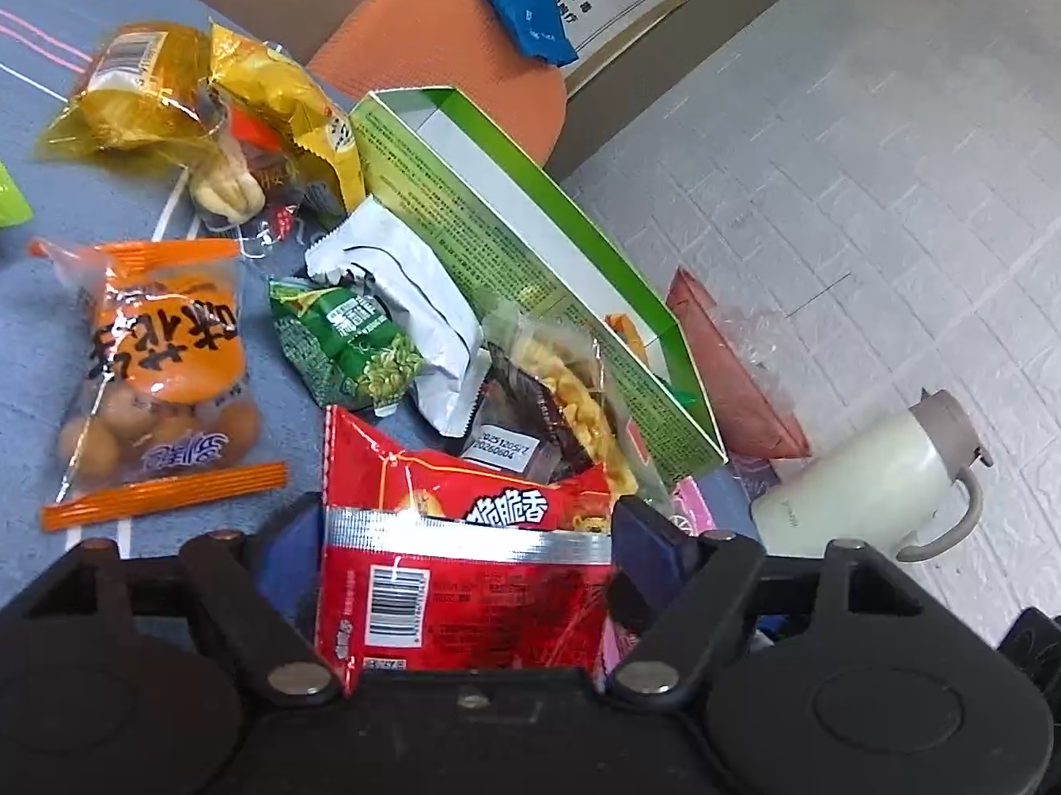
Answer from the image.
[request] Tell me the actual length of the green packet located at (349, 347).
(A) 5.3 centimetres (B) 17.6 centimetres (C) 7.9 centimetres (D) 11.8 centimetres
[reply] A
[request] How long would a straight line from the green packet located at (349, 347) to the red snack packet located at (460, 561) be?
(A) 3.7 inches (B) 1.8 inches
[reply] A
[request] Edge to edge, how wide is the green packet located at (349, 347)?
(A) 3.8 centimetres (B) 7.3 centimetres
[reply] A
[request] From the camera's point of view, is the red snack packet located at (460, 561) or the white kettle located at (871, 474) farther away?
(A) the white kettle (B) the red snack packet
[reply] A
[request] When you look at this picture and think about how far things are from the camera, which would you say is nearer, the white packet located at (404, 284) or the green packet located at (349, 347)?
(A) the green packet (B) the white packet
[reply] A
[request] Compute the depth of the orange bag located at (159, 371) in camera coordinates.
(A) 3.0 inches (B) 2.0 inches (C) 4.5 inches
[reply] C
